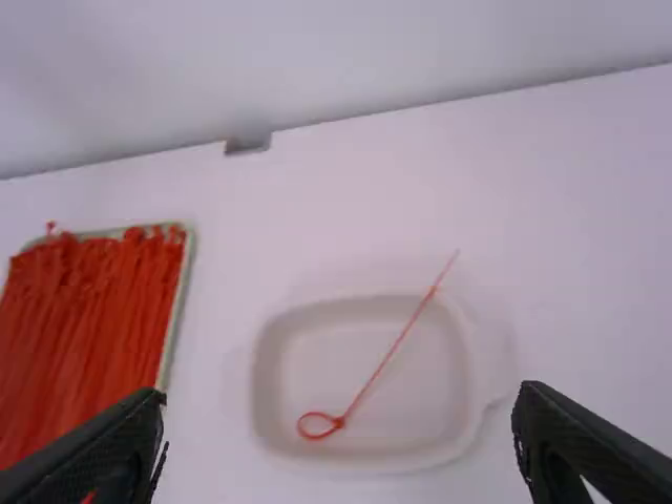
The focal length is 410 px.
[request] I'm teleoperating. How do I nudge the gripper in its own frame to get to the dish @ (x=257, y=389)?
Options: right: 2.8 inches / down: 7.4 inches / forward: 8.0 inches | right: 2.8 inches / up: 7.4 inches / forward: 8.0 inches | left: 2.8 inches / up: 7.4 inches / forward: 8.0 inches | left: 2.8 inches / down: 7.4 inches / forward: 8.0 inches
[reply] left: 2.8 inches / down: 7.4 inches / forward: 8.0 inches
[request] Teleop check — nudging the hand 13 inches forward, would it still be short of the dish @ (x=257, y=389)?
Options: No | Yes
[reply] No
